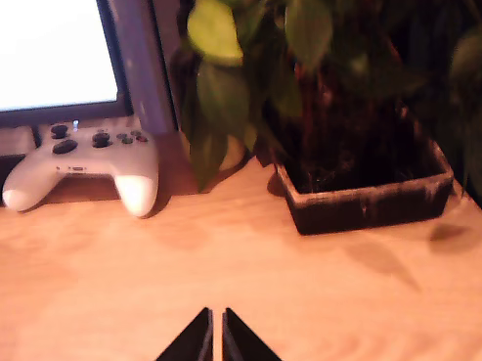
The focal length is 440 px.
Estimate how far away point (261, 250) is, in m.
0.353
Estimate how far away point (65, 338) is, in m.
0.314
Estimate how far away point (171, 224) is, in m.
0.397
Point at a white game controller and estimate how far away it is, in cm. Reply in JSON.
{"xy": [85, 166], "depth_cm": 42.3}
